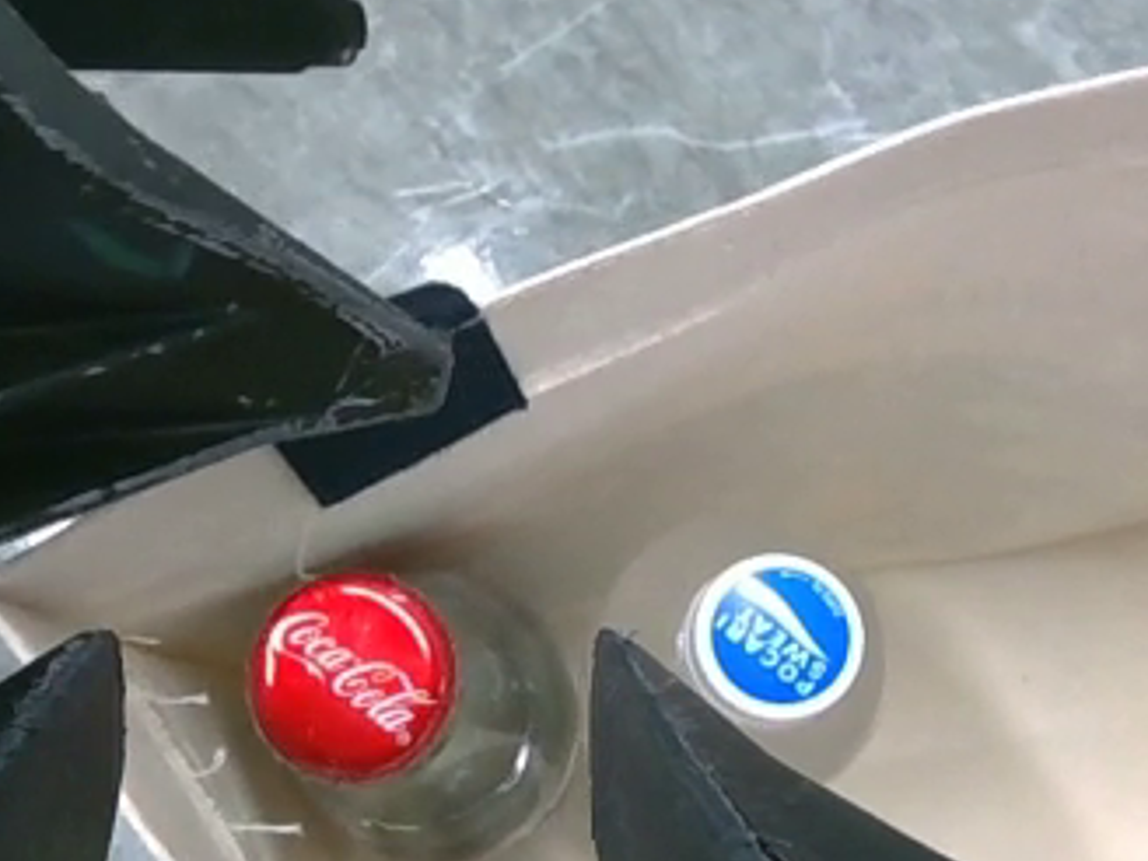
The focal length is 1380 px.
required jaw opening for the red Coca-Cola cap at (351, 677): 2.6 cm
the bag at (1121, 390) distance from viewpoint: 30.5 cm
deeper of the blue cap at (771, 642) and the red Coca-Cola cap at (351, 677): the blue cap
